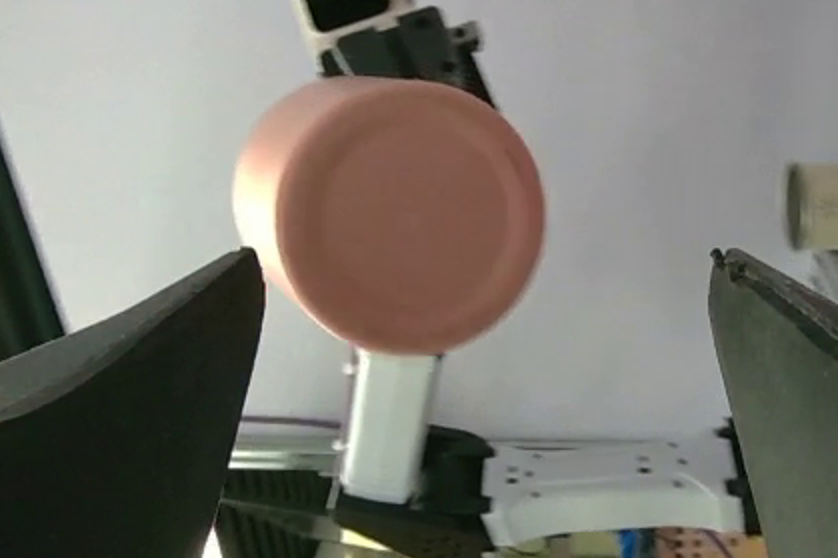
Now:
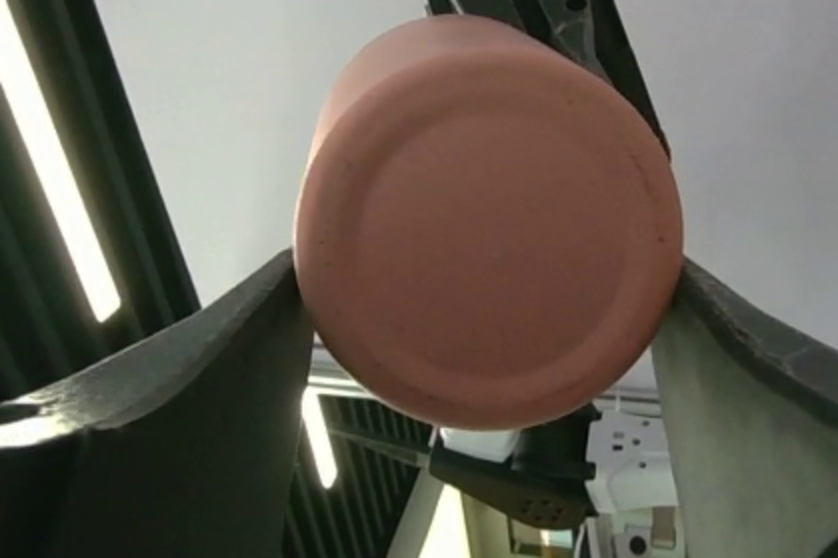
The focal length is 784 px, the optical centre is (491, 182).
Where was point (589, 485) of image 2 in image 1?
[485, 518]
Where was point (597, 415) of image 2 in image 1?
[490, 451]
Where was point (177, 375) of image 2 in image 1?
on the gripper
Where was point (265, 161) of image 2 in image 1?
[157, 233]
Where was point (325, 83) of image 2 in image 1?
[219, 154]
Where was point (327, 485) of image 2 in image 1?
out of view
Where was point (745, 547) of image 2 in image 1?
on the gripper
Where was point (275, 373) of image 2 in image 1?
on the gripper
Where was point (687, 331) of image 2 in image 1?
on the gripper
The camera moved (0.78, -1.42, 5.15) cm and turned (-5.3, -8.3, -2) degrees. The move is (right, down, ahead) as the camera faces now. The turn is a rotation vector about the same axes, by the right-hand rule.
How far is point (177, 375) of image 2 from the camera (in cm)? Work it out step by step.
Same point in image 1: it moves with the camera, so can't triangulate
Depth by eye ≈ 8.7 cm
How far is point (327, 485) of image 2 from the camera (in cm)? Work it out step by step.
Same point in image 1: out of view, so can't triangulate
Depth by eye ≈ 395.5 cm
